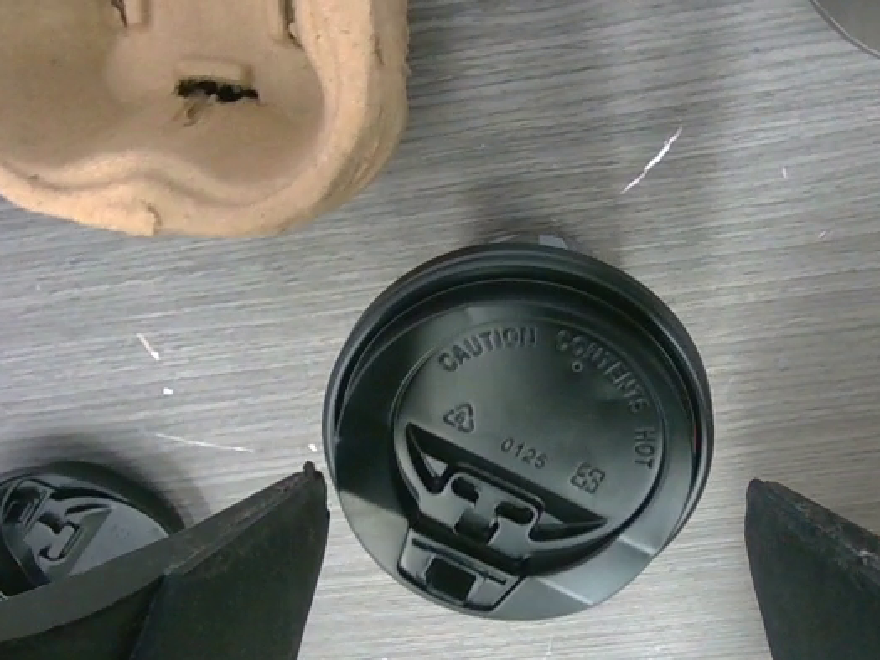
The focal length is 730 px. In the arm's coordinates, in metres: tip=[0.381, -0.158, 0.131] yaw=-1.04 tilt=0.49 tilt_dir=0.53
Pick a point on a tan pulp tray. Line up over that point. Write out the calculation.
Tan pulp tray: at (153, 114)
Where the gripper would land: (534, 469)
Gap right in the picture ≈ -0.095 m
Gap up in the picture ≈ 0.072 m
Picture right, in the arm's axes = (cos(yaw), sin(yaw)) = (cos(-1.04), sin(-1.04)) = (0.506, -0.862)
Picture up, in the arm's axes = (-sin(yaw), cos(yaw)) = (0.862, 0.506)
Move = gap right × picture right + gap up × picture up = -0.095 × (0.506, -0.862) + 0.072 × (0.862, 0.506) = (0.014, 0.118) m
New position = tip + move = (0.381, -0.158) + (0.014, 0.118) = (0.395, -0.040) m
Length of the move = √(0.014² + 0.118²) = 0.119 m
Lined up already (within 0.02 m)? 0.119 ≥ 0.02, so no
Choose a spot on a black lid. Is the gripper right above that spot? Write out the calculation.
Black lid: at (518, 422)
Where the gripper would land: (534, 469)
Gap right in the picture ≈ -0.004 m
Gap up in the picture ≈ 0.011 m
Picture right, in the arm's axes = (cos(yaw), sin(yaw)) = (cos(-1.04), sin(-1.04)) = (0.506, -0.862)
Picture up, in the arm's axes = (-sin(yaw), cos(yaw)) = (0.862, 0.506)
Move = gap right × picture right + gap up × picture up = -0.004 × (0.506, -0.862) + 0.011 × (0.862, 0.506) = (0.007, 0.009) m
New position = tip + move = (0.381, -0.158) + (0.007, 0.009) = (0.388, -0.149) m
Length of the move = √(0.007² + 0.009²) = 0.011 m
Lined up (within 0.02 m)? 0.011 < 0.02, so yes
